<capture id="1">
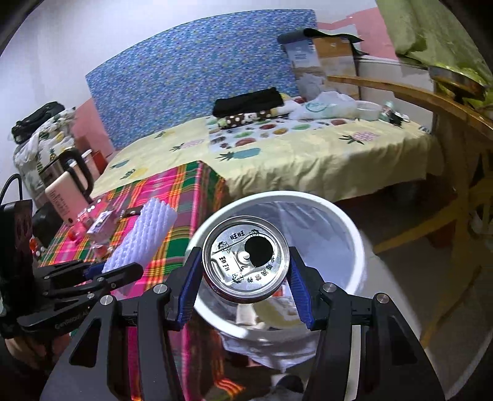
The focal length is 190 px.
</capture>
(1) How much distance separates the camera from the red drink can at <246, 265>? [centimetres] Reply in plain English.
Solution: In camera coordinates, the red drink can at <246, 265> has a depth of 10.5 centimetres.
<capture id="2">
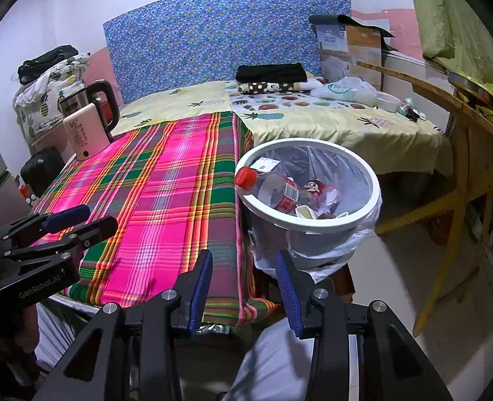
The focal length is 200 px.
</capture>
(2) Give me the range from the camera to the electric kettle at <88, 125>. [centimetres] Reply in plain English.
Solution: Relative to the camera, the electric kettle at <88, 125> sits at a depth of 43.7 centimetres.
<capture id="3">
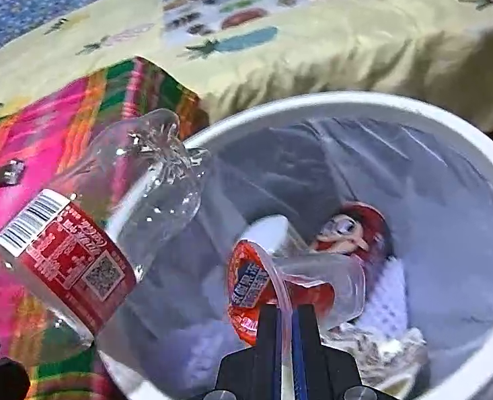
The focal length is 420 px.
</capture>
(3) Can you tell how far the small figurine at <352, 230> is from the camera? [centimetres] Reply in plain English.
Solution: The small figurine at <352, 230> appears at a camera distance of 28.9 centimetres.
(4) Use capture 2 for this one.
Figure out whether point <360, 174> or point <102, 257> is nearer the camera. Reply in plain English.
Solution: Out of point <102, 257> and point <360, 174>, closest to the camera is point <102, 257>.
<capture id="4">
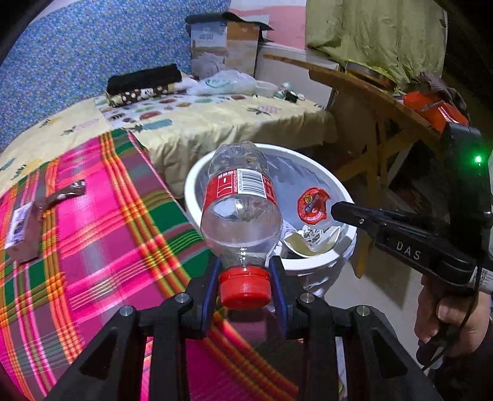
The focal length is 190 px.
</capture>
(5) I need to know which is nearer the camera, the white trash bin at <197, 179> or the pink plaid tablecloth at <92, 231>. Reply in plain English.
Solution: Looking at the white trash bin at <197, 179> and the pink plaid tablecloth at <92, 231>, what sits nearer the lens is the pink plaid tablecloth.
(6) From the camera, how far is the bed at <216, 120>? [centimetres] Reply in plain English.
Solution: The depth of the bed at <216, 120> is 60.2 centimetres.
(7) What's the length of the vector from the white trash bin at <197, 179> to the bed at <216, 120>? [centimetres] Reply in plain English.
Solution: The real-world distance between the white trash bin at <197, 179> and the bed at <216, 120> is approximately 44.7 centimetres.
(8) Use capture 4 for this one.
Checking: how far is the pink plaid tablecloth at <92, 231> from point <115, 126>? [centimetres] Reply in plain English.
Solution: The estimated distance from point <115, 126> to the pink plaid tablecloth at <92, 231> is 56.9 centimetres.
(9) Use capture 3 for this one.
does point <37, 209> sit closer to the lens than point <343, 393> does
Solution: no
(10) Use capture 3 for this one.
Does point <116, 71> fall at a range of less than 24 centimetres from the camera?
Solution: no
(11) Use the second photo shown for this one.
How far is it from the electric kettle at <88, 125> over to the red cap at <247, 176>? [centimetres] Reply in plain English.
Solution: The electric kettle at <88, 125> and the red cap at <247, 176> are 53.6 centimetres apart.
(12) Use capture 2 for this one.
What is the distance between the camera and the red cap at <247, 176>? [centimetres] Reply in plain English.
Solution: The red cap at <247, 176> has a depth from the camera of 27.2 centimetres.
